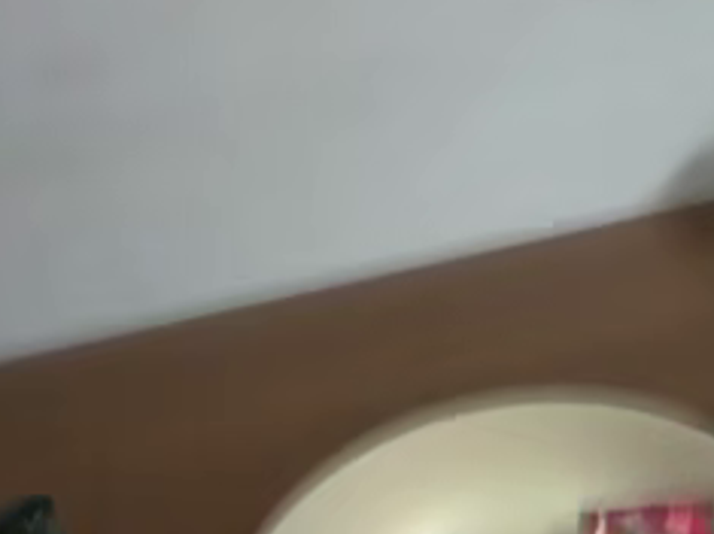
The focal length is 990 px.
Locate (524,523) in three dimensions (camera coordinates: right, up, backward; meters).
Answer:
(0.071, -0.107, -0.416)

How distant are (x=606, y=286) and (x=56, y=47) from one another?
0.351 metres

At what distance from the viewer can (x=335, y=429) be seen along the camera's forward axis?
0.533m

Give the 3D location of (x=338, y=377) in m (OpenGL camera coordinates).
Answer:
(-0.007, -0.062, -0.575)

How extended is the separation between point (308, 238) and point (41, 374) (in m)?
0.176

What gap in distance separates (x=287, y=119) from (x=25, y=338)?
209 mm

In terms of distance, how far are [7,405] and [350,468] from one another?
287 mm

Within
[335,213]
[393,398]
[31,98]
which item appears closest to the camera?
[393,398]

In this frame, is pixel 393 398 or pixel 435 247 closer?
pixel 393 398

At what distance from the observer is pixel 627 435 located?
1.323 feet

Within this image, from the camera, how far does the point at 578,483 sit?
1.357 feet

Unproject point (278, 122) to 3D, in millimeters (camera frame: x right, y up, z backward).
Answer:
(-46, 90, -626)

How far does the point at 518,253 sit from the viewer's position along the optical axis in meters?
0.675

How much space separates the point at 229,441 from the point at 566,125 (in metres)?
0.299

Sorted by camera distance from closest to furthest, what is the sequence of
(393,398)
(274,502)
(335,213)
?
1. (274,502)
2. (393,398)
3. (335,213)

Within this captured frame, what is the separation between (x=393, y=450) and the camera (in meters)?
0.415

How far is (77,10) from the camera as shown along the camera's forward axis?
583 mm

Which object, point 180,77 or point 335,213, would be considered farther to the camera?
point 335,213

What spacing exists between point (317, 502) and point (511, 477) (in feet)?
0.272

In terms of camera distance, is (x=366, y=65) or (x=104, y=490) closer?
(x=104, y=490)

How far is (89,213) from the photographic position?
24.92 inches

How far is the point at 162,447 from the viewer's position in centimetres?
54.8

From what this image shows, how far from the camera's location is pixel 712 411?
48.1 cm
